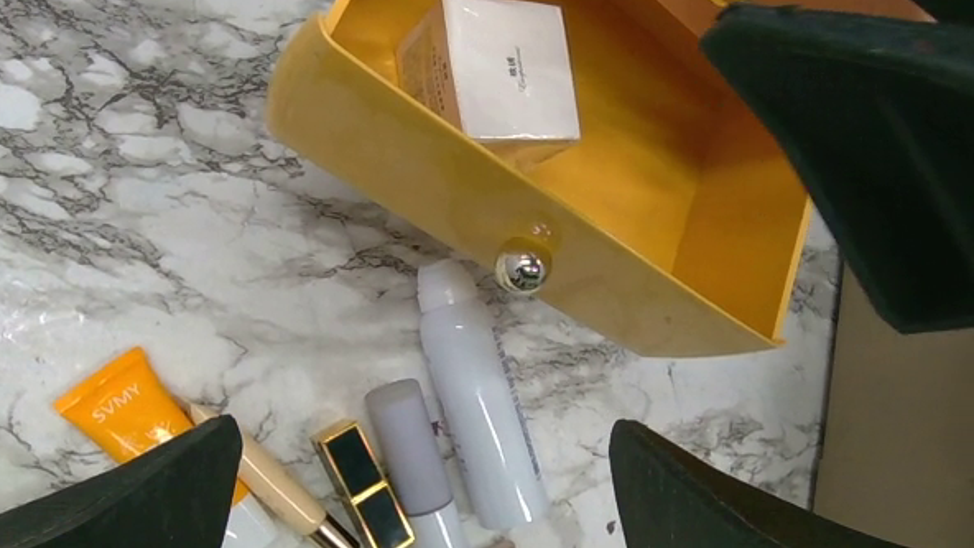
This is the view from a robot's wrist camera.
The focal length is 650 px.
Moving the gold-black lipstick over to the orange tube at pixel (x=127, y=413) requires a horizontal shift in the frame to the left.
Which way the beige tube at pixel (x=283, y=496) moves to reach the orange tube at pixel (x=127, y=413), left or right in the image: left.
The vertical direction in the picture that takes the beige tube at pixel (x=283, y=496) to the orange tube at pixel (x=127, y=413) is up.
